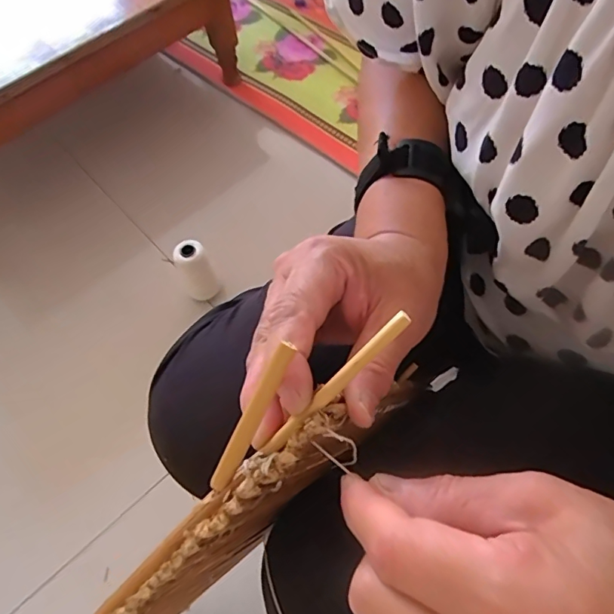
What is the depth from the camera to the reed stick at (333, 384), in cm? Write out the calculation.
Edge pixels: (264, 454), (407, 315)
Physical size across the line of sight ≈ 7.5 cm
Apparent size = √((407 − 264)² + (454 − 315)²) = 199 px
Focal length ≈ 480 px
Depth = focal length × physical size / apparent size = 480 × 7.5 / 199 = 18.1 cm
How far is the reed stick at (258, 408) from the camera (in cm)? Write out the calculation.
Edge pixels: (289, 343), (215, 492)
Physical size across the line of sight ≈ 6.0 cm
Apparent size = √((289 − 215)² + (492 − 343)²) = 166 px
Depth = focal length × physical size / apparent size = 480 × 6.0 / 166 = 17.3 cm
